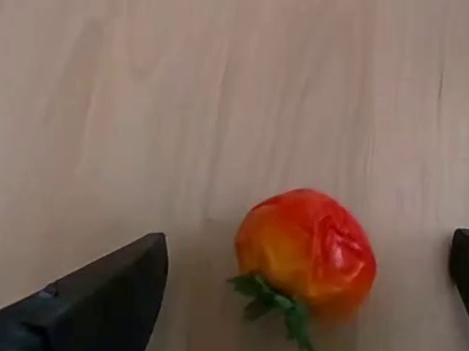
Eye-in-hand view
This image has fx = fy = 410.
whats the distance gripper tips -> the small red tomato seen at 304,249 The small red tomato seen at 304,249 is 18 mm away.
